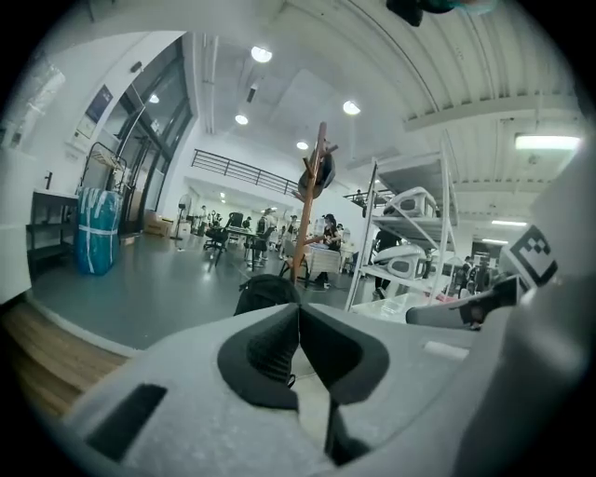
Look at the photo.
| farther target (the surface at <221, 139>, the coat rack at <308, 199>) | the surface at <221, 139> |
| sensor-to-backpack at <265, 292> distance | 0.50 m |
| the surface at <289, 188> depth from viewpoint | 6.72 m |
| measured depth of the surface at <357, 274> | 1.06 m |
